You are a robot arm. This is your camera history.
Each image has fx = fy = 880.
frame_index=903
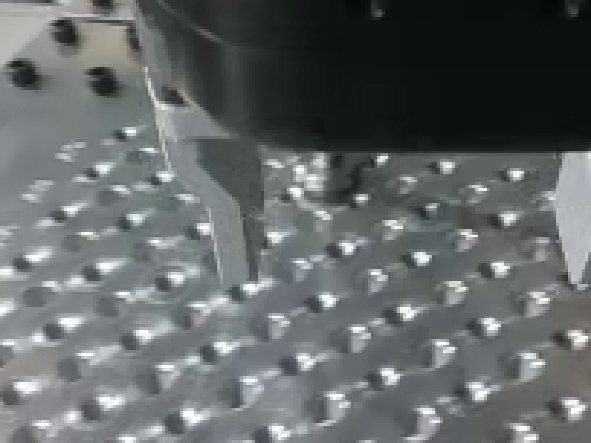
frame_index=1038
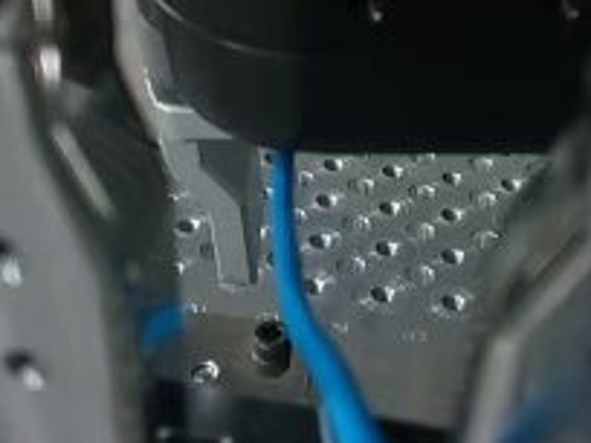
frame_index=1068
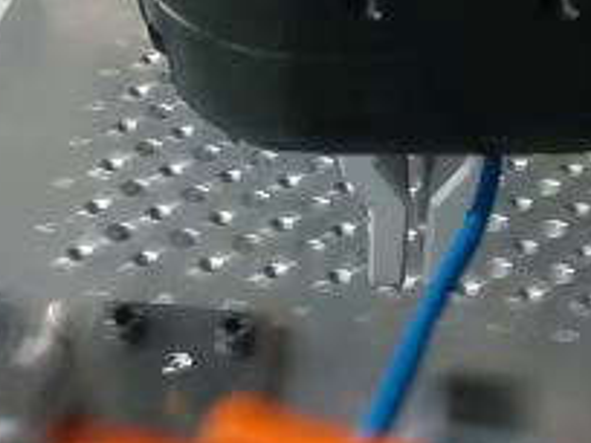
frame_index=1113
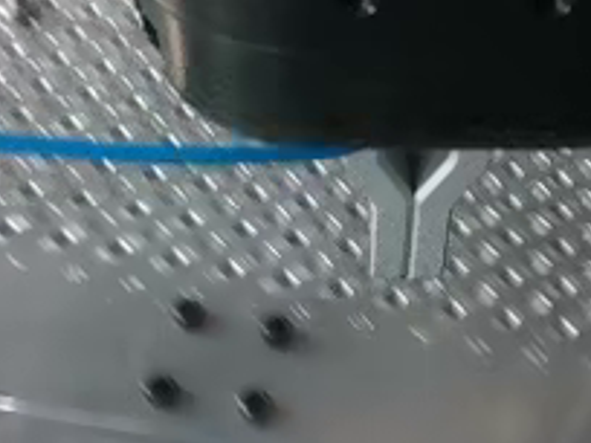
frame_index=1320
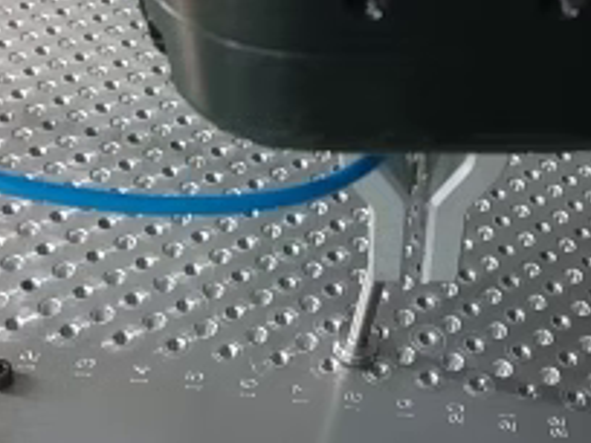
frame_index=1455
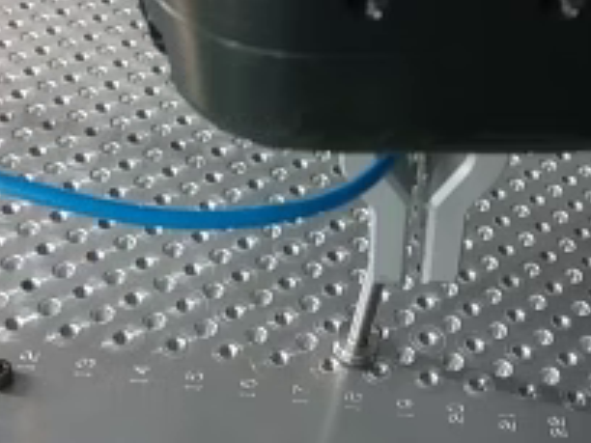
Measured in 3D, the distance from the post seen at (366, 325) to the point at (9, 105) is 8.4in.
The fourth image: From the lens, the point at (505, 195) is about 13.8in away.
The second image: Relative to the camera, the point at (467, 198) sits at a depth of 11.2in.
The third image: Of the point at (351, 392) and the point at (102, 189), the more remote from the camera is the point at (102, 189).
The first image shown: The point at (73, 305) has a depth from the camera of 8.8in.
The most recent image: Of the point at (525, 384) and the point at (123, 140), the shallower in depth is the point at (525, 384).
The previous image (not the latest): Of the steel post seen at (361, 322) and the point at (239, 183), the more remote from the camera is the point at (239, 183).
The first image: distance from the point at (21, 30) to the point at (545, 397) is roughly 73.1in
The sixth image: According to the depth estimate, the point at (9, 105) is 17.1in from the camera.
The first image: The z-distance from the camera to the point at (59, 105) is 11.7in.
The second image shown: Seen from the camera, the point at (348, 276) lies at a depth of 10.0in.
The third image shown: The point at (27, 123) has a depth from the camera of 12.4in.
